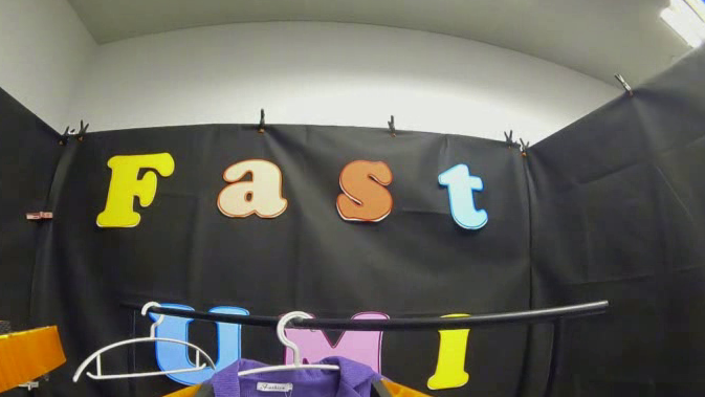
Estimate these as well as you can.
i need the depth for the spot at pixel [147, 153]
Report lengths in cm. 104
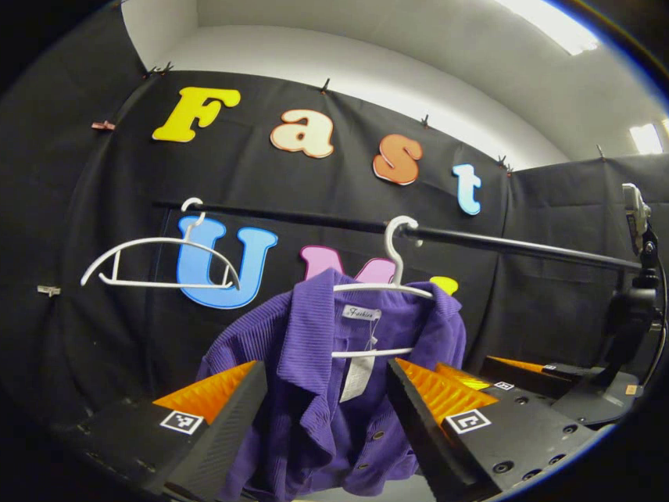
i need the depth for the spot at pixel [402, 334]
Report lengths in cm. 32
